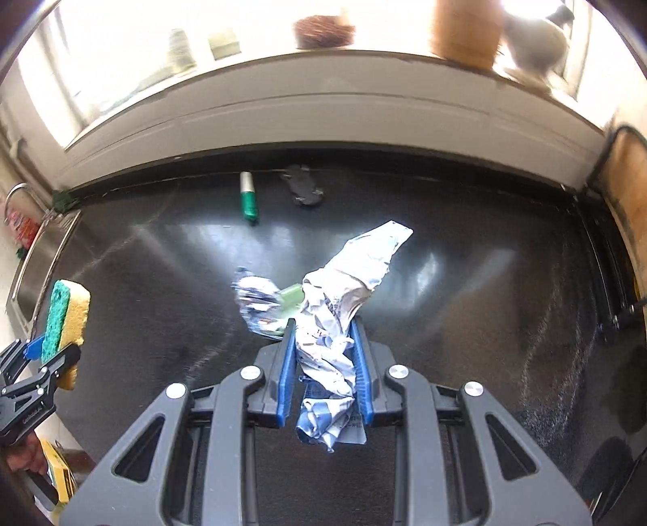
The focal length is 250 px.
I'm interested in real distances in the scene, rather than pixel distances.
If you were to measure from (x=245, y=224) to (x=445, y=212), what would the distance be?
0.829 feet

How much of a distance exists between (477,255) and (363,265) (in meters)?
0.202

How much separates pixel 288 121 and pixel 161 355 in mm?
323

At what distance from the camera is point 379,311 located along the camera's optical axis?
0.231 meters

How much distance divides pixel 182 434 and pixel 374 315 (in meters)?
0.201

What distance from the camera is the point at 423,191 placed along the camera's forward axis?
300mm

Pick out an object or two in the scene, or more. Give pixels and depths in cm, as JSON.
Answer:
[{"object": "crumpled white-and-blue paper wrapper", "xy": [344, 299], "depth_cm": 11.5}, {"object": "windowsill", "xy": [323, 74], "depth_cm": 21.2}]

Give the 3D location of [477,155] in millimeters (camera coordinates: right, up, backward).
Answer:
(204, 146, -262)

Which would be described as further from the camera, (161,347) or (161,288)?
(161,288)

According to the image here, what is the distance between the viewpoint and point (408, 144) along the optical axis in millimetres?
277

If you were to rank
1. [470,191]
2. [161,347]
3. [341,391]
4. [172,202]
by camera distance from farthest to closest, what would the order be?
[172,202] → [470,191] → [161,347] → [341,391]

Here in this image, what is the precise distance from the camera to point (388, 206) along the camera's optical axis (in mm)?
292

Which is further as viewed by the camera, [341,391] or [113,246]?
[113,246]

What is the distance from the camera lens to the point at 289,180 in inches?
12.52

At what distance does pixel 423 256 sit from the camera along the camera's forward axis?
0.836 feet

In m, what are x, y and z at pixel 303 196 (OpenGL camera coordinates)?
(-0.027, 0.086, -0.305)

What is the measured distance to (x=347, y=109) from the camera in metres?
0.250

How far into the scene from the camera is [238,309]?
245 mm
